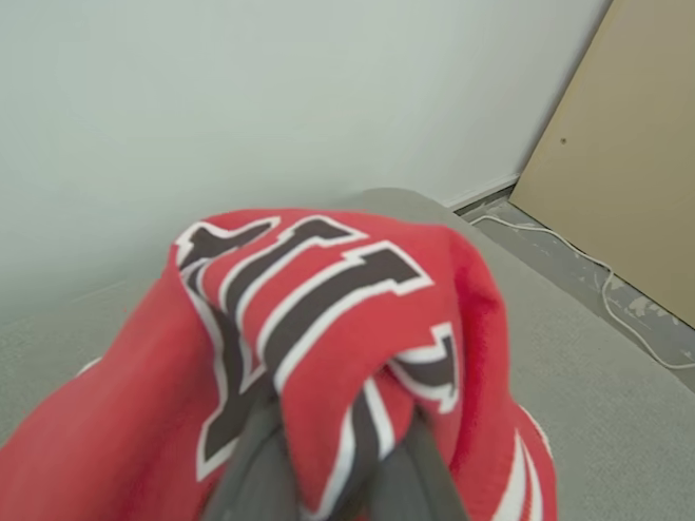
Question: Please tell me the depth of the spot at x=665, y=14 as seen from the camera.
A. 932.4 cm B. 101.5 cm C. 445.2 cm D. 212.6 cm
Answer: B

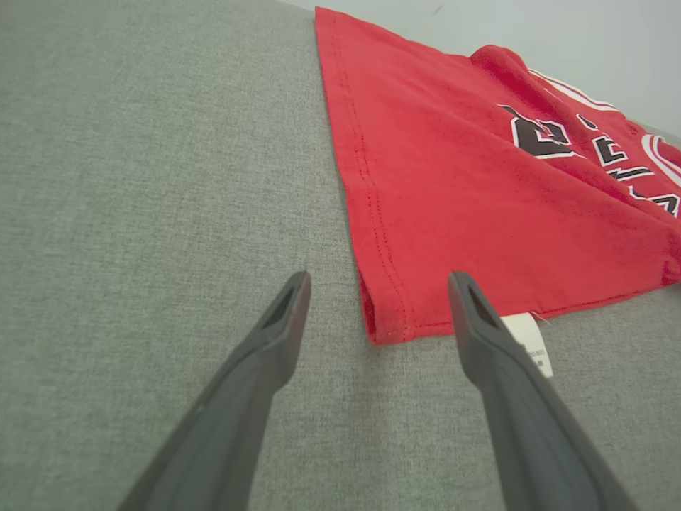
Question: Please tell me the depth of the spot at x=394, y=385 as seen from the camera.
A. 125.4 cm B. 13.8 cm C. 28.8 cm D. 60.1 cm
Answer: B

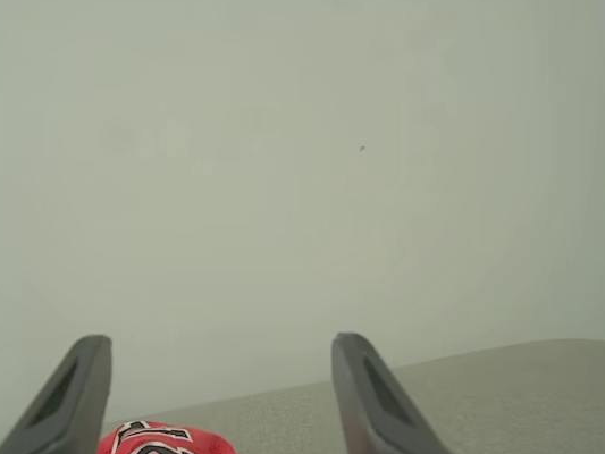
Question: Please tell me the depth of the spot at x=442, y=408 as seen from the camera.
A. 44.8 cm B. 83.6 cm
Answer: A

